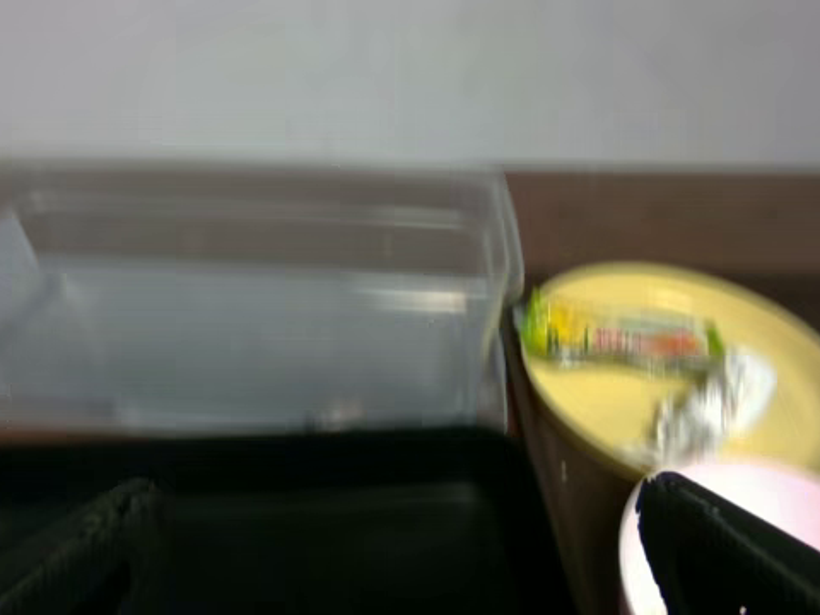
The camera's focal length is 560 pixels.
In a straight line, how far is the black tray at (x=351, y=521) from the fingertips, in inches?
7.0 inches
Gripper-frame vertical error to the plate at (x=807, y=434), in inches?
Down by 4.7 inches
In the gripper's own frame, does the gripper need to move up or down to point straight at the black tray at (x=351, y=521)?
Down
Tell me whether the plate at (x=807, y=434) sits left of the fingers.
No
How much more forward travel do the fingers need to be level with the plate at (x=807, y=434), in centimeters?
16.8 centimeters
